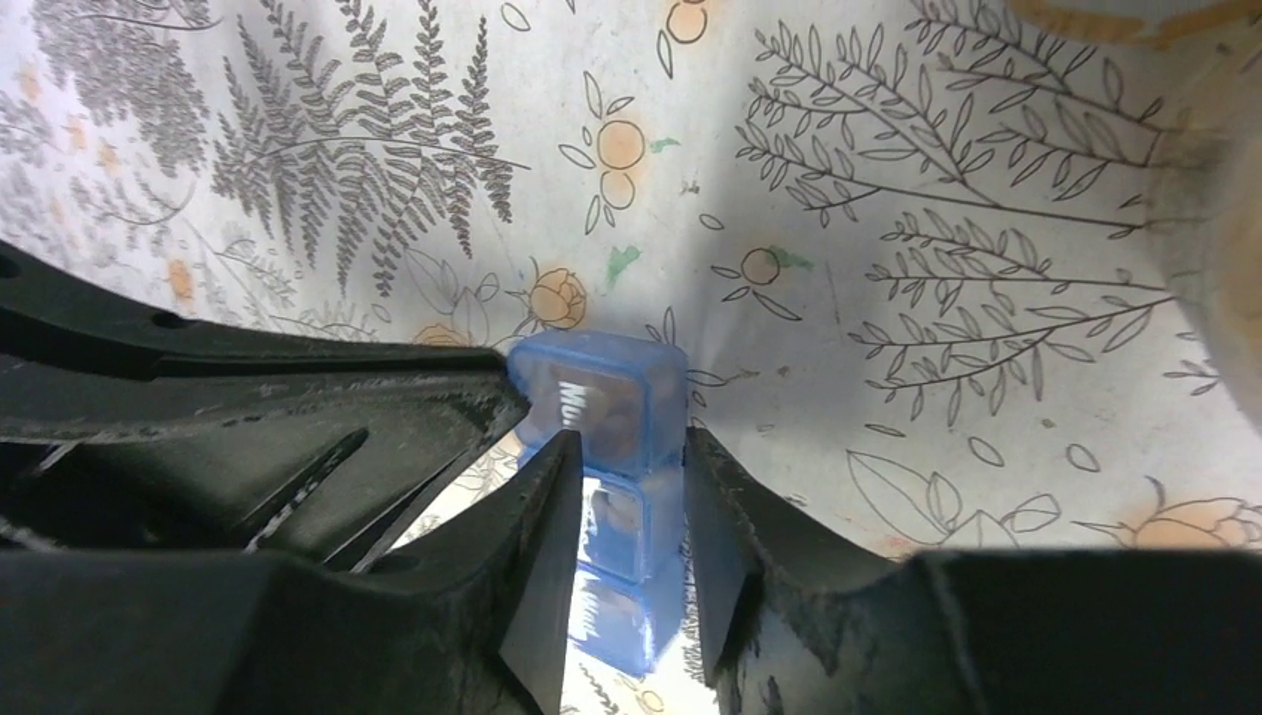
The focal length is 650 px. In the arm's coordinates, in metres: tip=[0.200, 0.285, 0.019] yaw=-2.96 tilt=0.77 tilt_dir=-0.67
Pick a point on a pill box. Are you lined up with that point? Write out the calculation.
Pill box: pixel (601, 380)
Spot straight below the gripper: (633, 443)
Gap right in the picture ≈ -0.002 m
Gap up in the picture ≈ 0.018 m
Picture right, in the arm's axes = (cos(yaw), sin(yaw)) = (cos(-2.96), sin(-2.96)) = (-0.984, -0.181)
Picture up, in the arm's axes = (-sin(yaw), cos(yaw)) = (0.181, -0.984)
Move = gap right × picture right + gap up × picture up = -0.002 × (-0.984, -0.181) + 0.018 × (0.181, -0.984) = (0.005, -0.017) m
Target = tip + move = (0.200, 0.285) + (0.005, -0.017) = (0.205, 0.268) m
Length of the move = √(0.005² + (-0.017)²) = 0.018 m
Lined up (within 0.02 m)? 0.018 < 0.02, so yes
